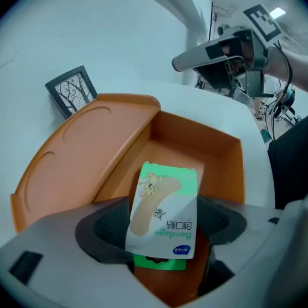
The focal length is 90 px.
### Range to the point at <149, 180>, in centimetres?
Around 9.8 cm

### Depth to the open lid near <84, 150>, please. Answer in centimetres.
Around 9.4 cm

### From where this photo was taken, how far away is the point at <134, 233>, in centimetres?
Around 7.2 cm

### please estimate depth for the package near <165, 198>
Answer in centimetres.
Around 8.7 cm

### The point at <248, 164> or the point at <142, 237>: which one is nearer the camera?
The point at <142, 237>

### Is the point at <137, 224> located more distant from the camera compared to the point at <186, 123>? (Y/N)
N

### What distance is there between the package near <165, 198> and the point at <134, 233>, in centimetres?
Around 4.7 cm

